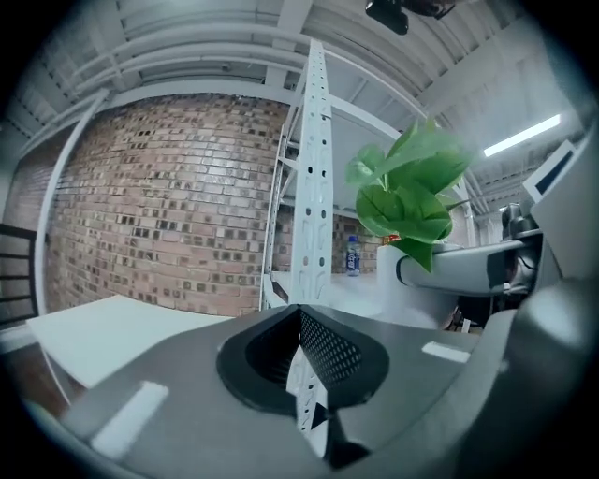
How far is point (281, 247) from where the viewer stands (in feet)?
2.562

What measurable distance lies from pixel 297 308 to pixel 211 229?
74.7 cm

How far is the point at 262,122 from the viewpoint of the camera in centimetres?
84.2

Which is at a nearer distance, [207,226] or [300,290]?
[300,290]

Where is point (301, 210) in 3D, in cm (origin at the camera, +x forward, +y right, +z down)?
(16.7, 0.3, -3.3)

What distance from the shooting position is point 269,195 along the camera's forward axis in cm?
79.5

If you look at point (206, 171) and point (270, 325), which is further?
point (206, 171)

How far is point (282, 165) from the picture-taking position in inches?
30.52

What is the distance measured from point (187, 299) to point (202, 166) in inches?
29.98

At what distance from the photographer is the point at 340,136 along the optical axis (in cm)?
32.6

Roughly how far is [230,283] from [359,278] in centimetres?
66.4

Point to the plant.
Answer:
(407, 192)

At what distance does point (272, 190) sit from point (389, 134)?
60.2 cm

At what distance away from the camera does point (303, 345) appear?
9.4cm

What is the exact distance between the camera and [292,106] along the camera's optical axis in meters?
0.611

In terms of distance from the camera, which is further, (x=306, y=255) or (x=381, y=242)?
(x=381, y=242)

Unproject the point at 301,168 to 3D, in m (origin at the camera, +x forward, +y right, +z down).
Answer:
(0.174, 0.003, -0.090)

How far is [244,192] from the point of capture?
75.4cm
